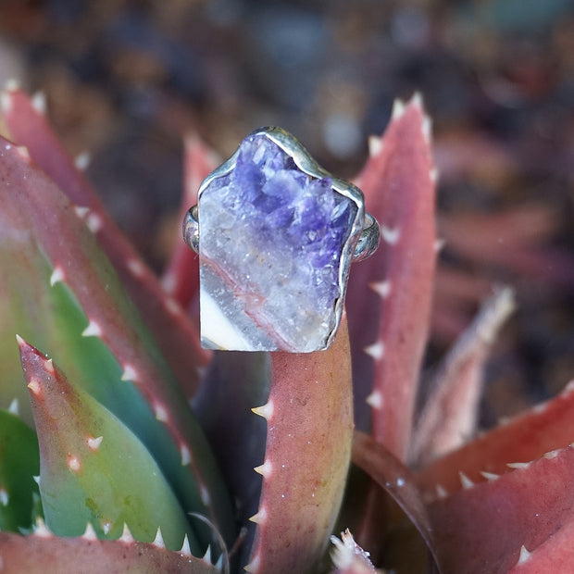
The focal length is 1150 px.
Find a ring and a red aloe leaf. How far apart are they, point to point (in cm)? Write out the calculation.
Ring: pixel (276, 246), depth ≈ 12.2 cm
Red aloe leaf: pixel (394, 278), depth ≈ 16.0 cm
Offset across the image ≈ 1.6 cm
Depth offset = 16.0 - 12.2 = 3.8 cm
Distance = √(offset across the image² + depth offset²) = √(1.6² + 3.8²) = 4.1 cm
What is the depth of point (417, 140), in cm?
16.3
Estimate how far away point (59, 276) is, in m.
0.140
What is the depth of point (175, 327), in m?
0.170
